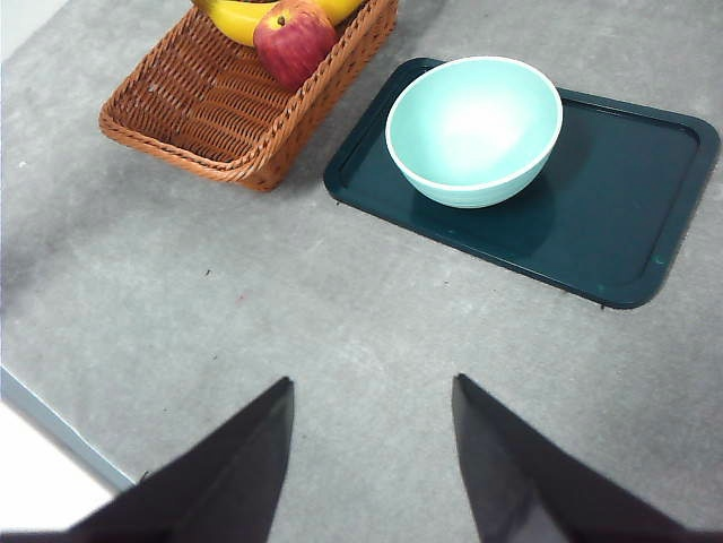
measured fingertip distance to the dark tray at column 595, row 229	11.3 in
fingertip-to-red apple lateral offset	2.5 in left
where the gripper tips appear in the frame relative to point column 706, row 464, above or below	above
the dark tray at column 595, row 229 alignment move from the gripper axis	6.2 in right; 1.2 in down
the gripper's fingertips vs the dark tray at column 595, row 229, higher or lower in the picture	lower
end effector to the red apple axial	14.3 in
